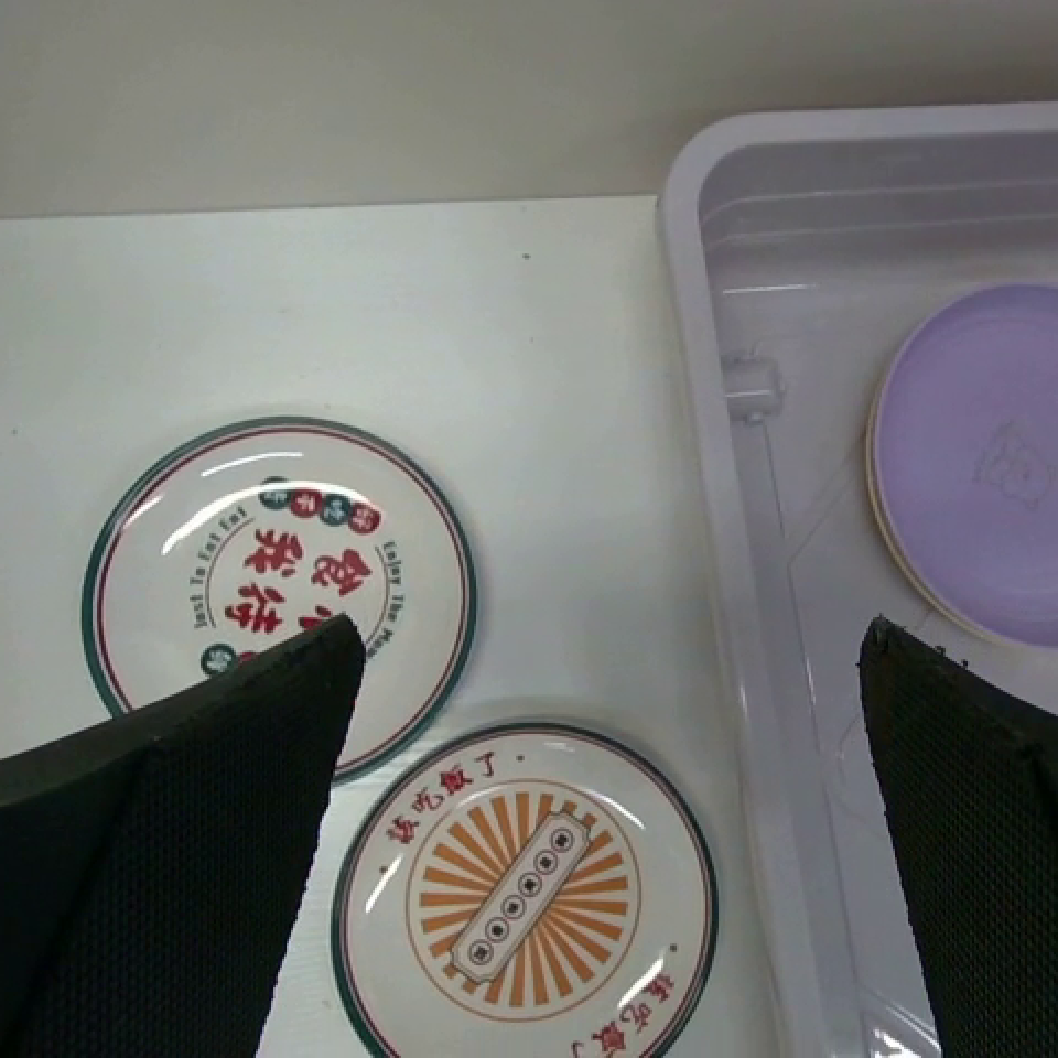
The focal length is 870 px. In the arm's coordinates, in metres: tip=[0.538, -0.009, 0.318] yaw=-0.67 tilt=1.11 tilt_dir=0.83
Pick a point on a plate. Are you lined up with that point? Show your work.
Plate: at (270, 527)
Going straight down, the gripper lands at: (542, 695)
Gap right in the picture ≈ -0.136 m
Gap up in the picture ≈ 0.078 m
Picture right, in the arm's axes = (cos(yaw), sin(yaw)) = (cos(-0.67), sin(-0.67)) = (0.784, -0.621)
Picture up, in the arm's axes = (-sin(yaw), cos(yaw)) = (0.621, 0.784)
Move = gap right × picture right + gap up × picture up = -0.136 × (0.784, -0.621) + 0.078 × (0.621, 0.784) = (-0.058, 0.146) m
New position = tip + move = (0.538, -0.009) + (-0.058, 0.146) = (0.480, 0.137) m
Distance to move = √((-0.058)² + 0.146²) = 0.157 m
Lined up (within 0.02 m)? 0.157 ≥ 0.02, so no
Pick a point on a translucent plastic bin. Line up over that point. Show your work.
Translucent plastic bin: at (818, 230)
Going straight down, the gripper lands at: (542, 695)
Gap right in the picture ≈ 0.134 m
Gap up in the picture ≈ 0.239 m
Picture right, in the arm's axes = (cos(yaw), sin(yaw)) = (cos(-0.67), sin(-0.67)) = (0.784, -0.621)
Picture up, in the arm's axes = (-sin(yaw), cos(yaw)) = (0.621, 0.784)
Move = gap right × picture right + gap up × picture up = 0.134 × (0.784, -0.621) + 0.239 × (0.621, 0.784) = (0.253, 0.104) m
New position = tip + move = (0.538, -0.009) + (0.253, 0.104) = (0.791, 0.095) m
Distance to move = √(0.253² + 0.104²) = 0.274 m
Lined up already (within 0.02 m)? 0.274 ≥ 0.02, so no
